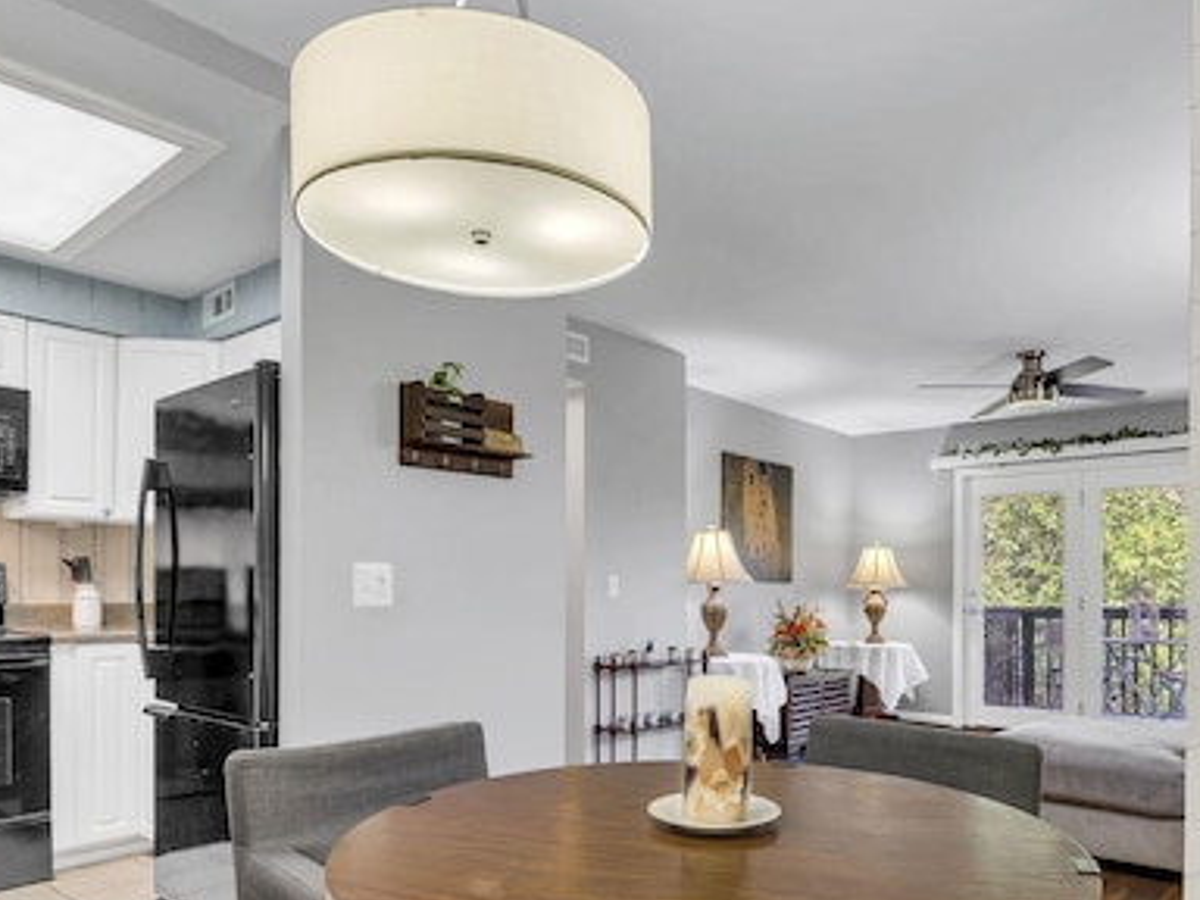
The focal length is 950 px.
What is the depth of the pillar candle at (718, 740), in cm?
133.1
